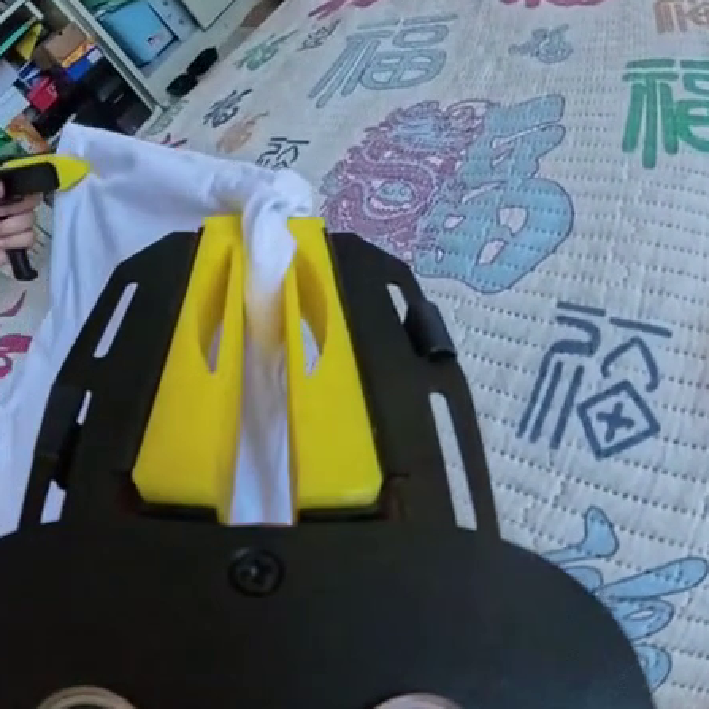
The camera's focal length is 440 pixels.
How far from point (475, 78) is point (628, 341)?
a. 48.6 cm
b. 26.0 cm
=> b
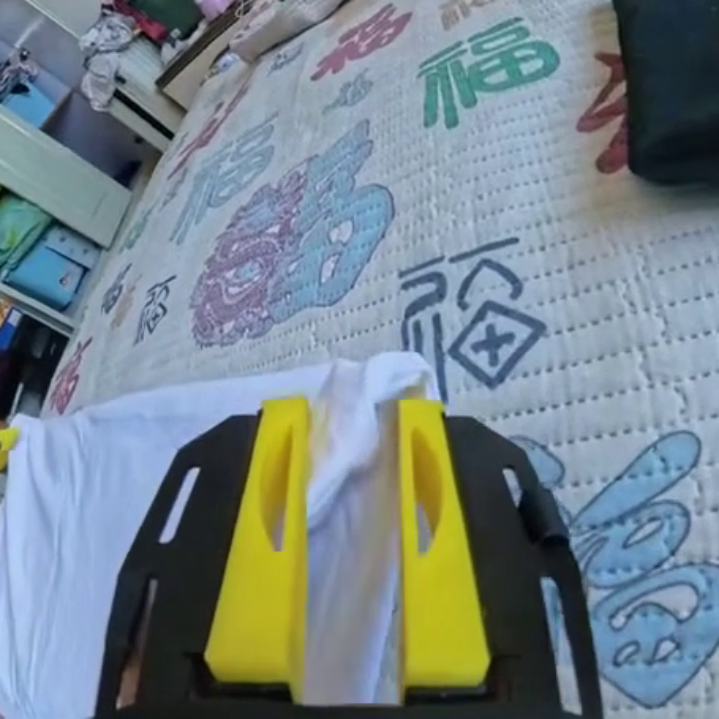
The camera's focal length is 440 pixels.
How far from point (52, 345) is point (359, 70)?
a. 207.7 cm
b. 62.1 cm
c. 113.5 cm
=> a
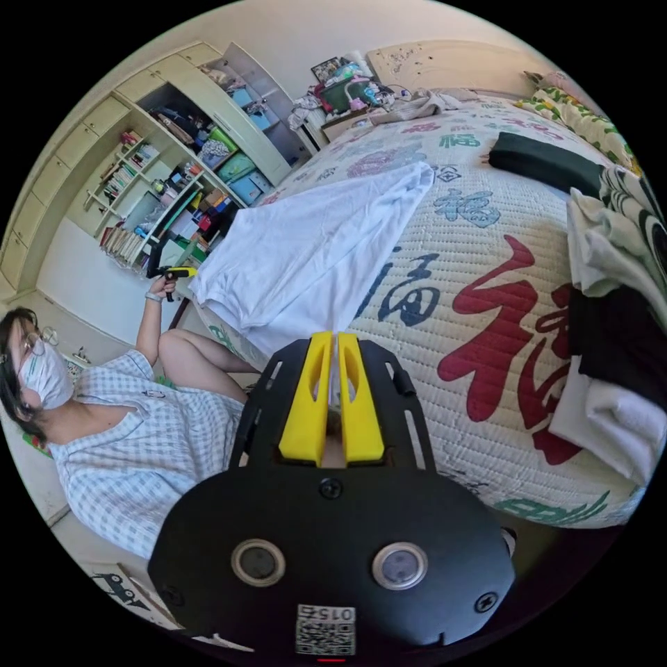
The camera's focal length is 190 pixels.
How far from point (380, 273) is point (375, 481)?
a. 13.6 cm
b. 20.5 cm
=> b
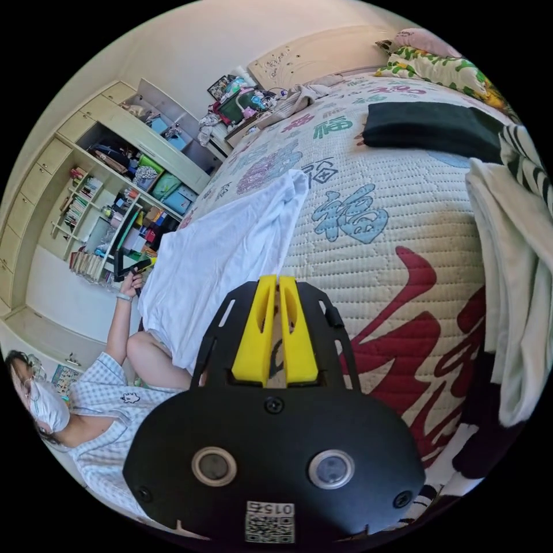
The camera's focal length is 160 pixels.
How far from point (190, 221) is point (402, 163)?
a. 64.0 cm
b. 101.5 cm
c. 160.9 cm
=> a
